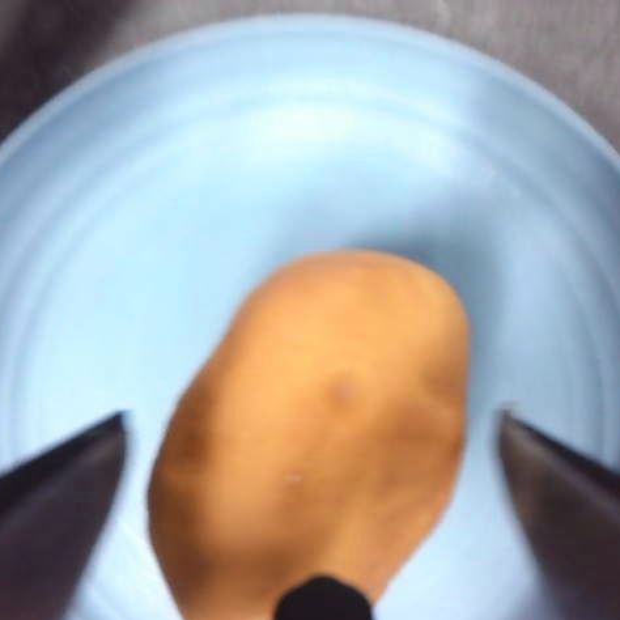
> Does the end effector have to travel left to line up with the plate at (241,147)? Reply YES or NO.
YES
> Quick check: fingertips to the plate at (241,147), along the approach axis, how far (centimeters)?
5.6 centimeters
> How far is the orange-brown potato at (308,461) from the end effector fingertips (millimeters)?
29 millimeters
